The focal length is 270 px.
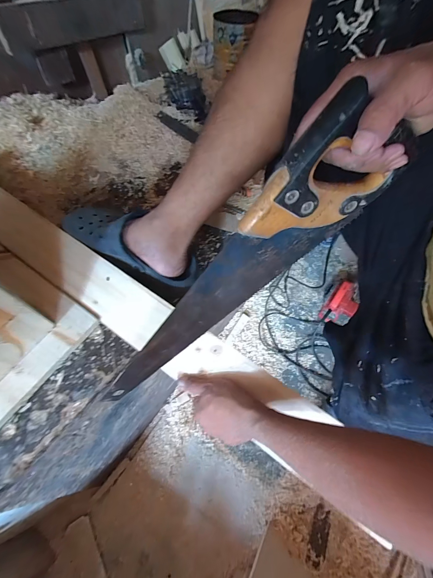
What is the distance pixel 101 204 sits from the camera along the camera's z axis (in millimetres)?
623

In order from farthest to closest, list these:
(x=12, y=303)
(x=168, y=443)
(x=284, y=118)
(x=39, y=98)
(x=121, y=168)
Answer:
(x=168, y=443)
(x=39, y=98)
(x=121, y=168)
(x=12, y=303)
(x=284, y=118)

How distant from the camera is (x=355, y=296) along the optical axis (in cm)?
133.3

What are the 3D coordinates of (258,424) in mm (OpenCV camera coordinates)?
(50, 161, 321)

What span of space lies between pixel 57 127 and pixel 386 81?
0.884 metres

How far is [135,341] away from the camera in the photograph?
0.464 meters

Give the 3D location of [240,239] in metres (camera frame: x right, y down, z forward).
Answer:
(0.025, -0.050, 0.271)

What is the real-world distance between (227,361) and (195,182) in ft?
0.894

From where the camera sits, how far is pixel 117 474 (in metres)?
0.971

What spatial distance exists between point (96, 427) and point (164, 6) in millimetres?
1607

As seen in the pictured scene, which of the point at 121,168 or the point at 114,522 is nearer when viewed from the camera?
the point at 121,168

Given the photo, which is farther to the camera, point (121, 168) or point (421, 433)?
point (121, 168)

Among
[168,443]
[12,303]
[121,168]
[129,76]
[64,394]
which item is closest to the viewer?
[12,303]

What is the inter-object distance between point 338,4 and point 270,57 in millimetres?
75

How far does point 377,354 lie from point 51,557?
3.576 feet

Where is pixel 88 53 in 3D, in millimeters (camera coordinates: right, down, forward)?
(-465, -857, 981)

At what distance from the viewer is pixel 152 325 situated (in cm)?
45.3

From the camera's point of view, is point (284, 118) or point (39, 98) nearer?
point (284, 118)

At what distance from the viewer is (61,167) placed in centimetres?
69.8

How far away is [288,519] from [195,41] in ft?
6.040

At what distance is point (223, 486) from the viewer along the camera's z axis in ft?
3.212

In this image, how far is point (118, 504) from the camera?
931 millimetres

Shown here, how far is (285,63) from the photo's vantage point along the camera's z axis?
0.304m
